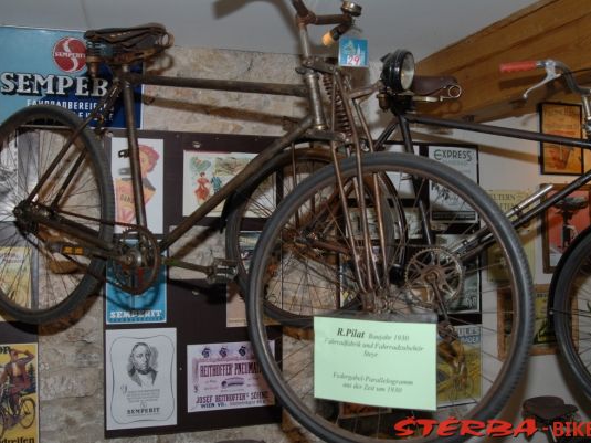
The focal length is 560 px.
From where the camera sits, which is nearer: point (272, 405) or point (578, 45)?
point (578, 45)

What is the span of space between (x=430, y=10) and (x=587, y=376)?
1.03 meters

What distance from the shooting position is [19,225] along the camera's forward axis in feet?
5.09

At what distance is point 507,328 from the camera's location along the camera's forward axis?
2059mm

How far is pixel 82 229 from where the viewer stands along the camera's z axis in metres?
1.46

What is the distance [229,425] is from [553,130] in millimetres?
1573

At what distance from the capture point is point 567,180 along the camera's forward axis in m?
2.19

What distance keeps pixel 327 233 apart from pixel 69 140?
0.72 metres

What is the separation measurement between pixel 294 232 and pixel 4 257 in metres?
0.85

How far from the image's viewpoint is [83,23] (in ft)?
5.20

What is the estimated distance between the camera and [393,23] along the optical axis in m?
1.55

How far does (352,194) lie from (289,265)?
0.51 meters

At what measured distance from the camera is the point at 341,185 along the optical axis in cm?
105

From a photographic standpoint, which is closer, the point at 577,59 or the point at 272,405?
the point at 577,59

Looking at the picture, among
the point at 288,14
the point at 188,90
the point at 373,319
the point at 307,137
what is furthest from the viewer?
the point at 188,90

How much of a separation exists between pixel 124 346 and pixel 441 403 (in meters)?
1.06

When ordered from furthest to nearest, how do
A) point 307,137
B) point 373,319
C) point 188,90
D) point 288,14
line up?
point 188,90 → point 288,14 → point 307,137 → point 373,319

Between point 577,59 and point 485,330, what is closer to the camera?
point 577,59

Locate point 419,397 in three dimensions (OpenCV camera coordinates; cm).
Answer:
(20, 28, 91)

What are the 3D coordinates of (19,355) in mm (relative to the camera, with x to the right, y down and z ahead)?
(-787, 381, 1606)

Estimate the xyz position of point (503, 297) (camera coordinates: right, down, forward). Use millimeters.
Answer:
(757, 278, 2059)

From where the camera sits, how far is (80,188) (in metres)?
1.69

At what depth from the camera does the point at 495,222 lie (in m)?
0.90
